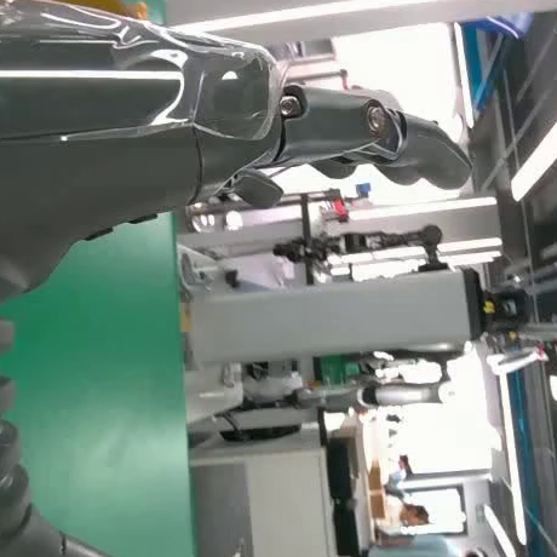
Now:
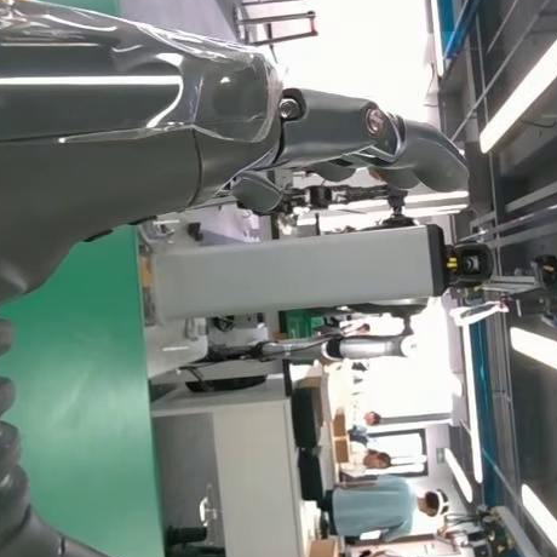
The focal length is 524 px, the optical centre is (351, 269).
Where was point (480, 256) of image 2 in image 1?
[517, 300]
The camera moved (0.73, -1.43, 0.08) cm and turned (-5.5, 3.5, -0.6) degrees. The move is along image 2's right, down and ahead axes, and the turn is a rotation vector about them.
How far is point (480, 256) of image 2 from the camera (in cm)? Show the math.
Same point in image 1: (517, 300)
Lens distortion: small
Without the rotation = (517, 300) rotated by (5.5, -3.5, 0.6) degrees = (482, 251)
Disparity in y = 251 − 256 = -5 px, too small to triangulate
Depth ≈ 197.1 cm
